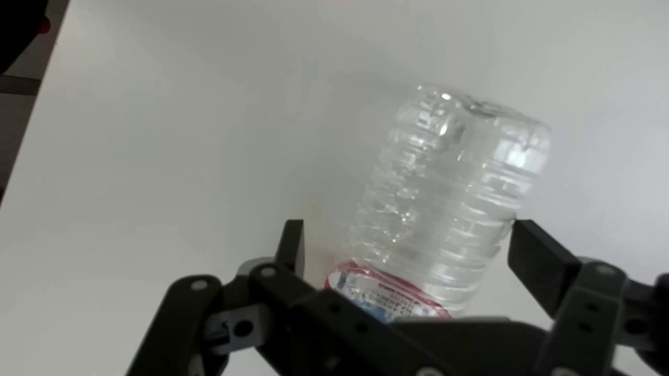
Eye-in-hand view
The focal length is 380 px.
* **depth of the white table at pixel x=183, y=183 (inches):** 8.3
